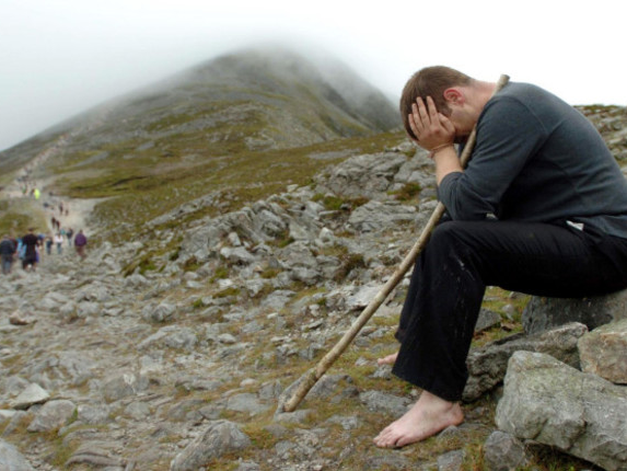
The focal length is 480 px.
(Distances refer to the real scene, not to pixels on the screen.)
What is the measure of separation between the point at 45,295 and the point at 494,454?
17991 millimetres

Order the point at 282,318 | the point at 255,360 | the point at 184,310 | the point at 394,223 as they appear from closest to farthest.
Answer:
the point at 255,360
the point at 282,318
the point at 184,310
the point at 394,223

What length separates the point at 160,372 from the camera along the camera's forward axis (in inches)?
328

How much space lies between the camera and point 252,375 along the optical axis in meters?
7.46

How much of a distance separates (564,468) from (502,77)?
10.3 feet

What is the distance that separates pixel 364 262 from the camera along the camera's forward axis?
11275mm

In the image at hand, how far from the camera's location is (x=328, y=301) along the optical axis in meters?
9.53

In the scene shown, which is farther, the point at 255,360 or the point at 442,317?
the point at 255,360

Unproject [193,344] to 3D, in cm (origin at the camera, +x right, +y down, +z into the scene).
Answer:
(-239, 216, 961)

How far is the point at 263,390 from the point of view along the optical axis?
20.7 ft

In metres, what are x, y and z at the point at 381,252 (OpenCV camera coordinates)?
(1.67, 0.42, 11.92)

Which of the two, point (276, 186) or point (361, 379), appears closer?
point (361, 379)

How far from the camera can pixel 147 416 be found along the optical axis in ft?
21.0

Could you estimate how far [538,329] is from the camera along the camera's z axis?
4.89 m

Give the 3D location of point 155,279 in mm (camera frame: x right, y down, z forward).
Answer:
(-5394, 1517, 16572)

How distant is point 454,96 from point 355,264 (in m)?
7.50

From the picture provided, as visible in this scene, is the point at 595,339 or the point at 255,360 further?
the point at 255,360

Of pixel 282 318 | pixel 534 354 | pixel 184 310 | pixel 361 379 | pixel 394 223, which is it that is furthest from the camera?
pixel 394 223

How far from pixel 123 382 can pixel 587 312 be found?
21.5ft

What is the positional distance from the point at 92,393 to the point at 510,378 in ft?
21.5

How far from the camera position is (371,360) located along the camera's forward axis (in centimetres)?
604

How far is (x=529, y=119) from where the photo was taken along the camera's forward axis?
3.78 meters

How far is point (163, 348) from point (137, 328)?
224 centimetres
